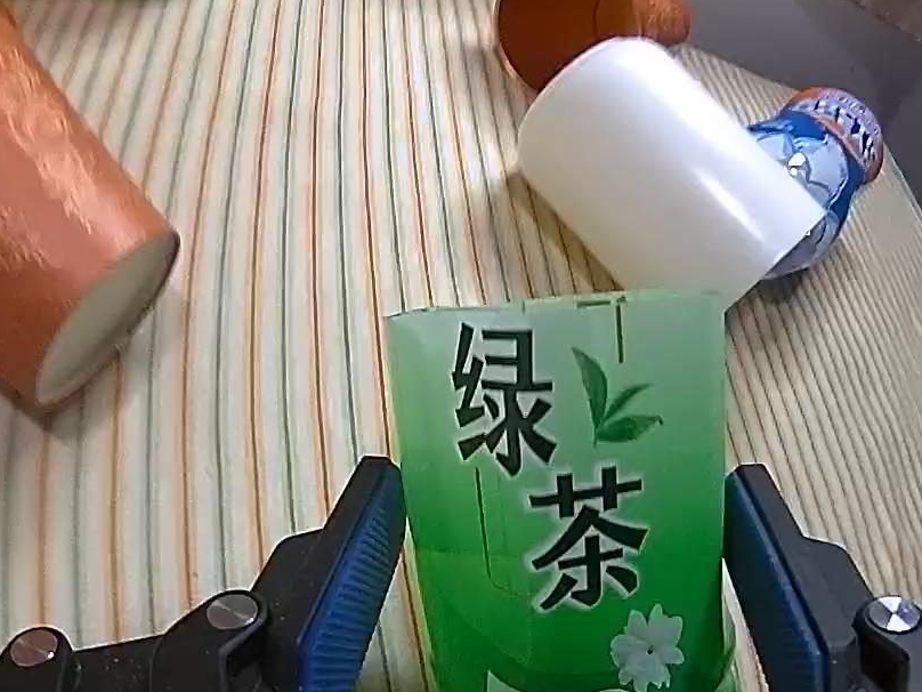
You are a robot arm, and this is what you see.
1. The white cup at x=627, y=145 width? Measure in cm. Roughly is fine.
7 cm
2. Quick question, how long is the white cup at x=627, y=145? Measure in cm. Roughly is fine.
9 cm
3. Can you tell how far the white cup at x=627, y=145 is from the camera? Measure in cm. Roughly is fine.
22 cm
